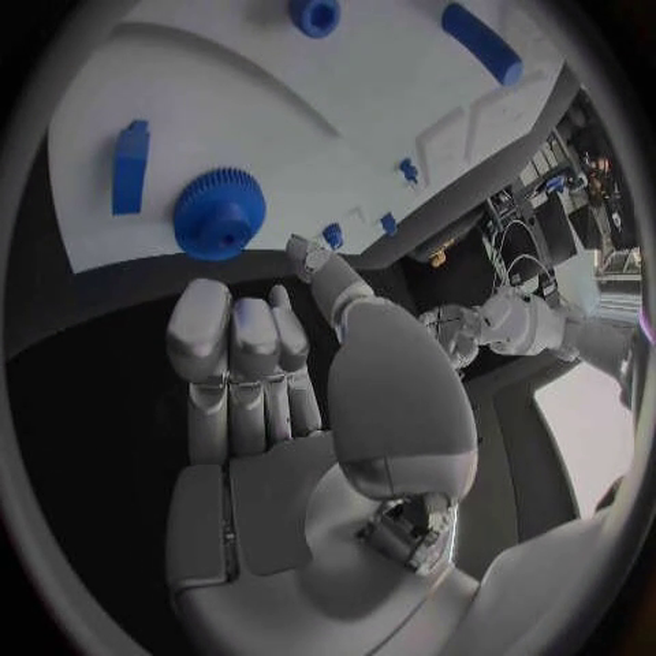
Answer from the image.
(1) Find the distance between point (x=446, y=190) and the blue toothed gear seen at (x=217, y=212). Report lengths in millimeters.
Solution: 352 mm
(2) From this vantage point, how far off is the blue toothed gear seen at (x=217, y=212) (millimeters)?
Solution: 87 mm
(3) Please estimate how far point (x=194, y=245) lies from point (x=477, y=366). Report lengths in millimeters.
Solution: 3221 mm
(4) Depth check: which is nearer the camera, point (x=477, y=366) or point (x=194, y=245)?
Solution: Point (x=194, y=245)
